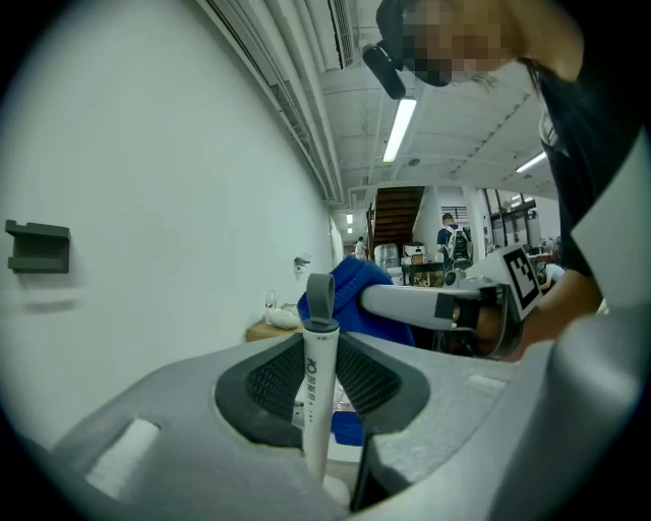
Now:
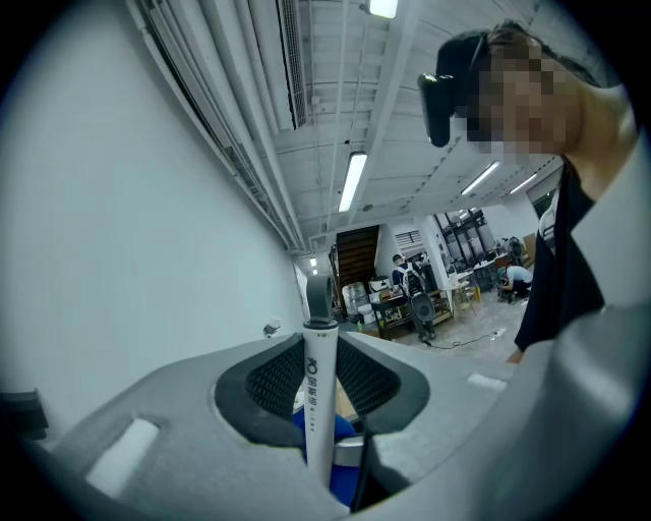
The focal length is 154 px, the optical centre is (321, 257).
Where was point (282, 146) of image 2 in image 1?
[328, 86]
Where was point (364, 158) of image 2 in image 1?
[413, 105]
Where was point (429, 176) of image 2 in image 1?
[484, 142]
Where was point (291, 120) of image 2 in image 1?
[338, 59]
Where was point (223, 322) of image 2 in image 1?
[258, 236]
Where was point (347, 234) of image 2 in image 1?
[388, 191]
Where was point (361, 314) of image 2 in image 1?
[389, 276]
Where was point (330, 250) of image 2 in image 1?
[368, 208]
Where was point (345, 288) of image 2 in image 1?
[378, 248]
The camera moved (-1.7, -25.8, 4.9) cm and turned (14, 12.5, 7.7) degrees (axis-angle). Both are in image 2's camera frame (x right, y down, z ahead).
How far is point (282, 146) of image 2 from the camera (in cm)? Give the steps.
Match in image 1: (328, 86)
Lens distortion: too large to triangulate
Depth ≈ 150.7 cm
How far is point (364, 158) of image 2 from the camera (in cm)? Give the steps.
Match in image 1: (413, 105)
Lens distortion: too large to triangulate
Depth ≈ 150.1 cm
